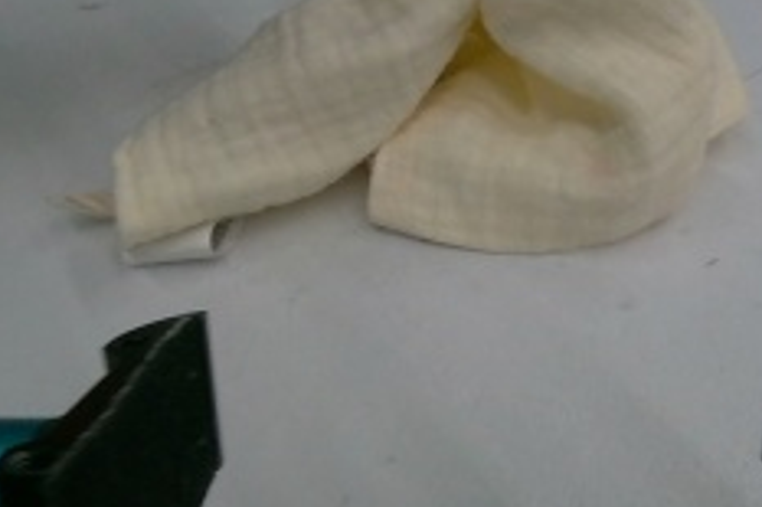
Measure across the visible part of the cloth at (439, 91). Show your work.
Actual size ≈ 18.0 cm
Opposite edges: (194, 91), (744, 91)
Size in the image = 744 - 194 = 550 px
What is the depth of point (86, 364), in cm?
19.1
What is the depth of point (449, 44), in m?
0.206
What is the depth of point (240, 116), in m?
0.211
